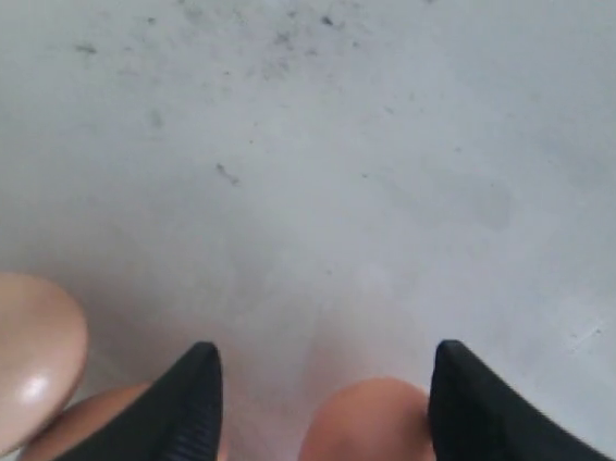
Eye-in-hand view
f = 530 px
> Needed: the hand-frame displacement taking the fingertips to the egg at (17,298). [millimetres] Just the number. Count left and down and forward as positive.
[70, -16, 10]
